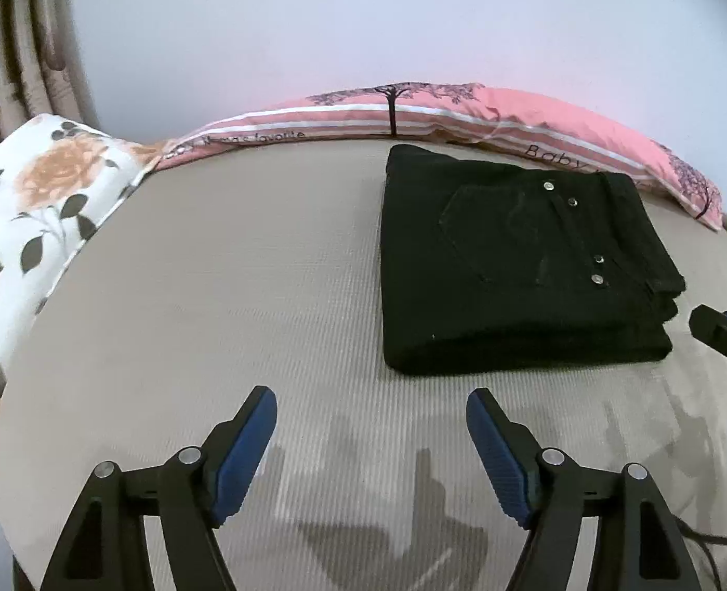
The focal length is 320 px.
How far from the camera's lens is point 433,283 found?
0.208 metres

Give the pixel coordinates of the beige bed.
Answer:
(212, 292)

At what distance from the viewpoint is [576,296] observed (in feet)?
0.633

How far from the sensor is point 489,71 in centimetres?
43.8

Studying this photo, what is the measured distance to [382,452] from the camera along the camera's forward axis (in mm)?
169

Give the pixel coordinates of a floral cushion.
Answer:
(21, 204)

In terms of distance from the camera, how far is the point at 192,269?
274 millimetres

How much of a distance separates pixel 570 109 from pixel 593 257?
0.277 meters

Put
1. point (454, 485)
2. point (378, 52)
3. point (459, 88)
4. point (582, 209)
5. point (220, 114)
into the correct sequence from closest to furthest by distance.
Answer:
1. point (454, 485)
2. point (582, 209)
3. point (459, 88)
4. point (378, 52)
5. point (220, 114)

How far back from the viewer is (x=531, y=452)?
7.3 centimetres

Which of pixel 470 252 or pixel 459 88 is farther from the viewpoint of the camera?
pixel 459 88

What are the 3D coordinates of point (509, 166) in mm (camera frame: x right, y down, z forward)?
(148, -134, 286)

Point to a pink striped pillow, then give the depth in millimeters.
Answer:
(420, 115), 361 millimeters

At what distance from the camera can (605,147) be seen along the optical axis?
1.042 feet

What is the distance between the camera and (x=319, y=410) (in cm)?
18.7

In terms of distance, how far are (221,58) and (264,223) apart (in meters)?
0.487

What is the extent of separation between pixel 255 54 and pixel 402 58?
284mm

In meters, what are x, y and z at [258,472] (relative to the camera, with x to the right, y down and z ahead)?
(-0.063, 0.104, 0.162)

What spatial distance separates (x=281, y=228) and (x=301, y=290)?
86mm

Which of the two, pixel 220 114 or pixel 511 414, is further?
pixel 220 114

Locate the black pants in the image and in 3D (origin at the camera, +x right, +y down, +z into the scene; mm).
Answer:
(518, 261), at (117, -26, 222)
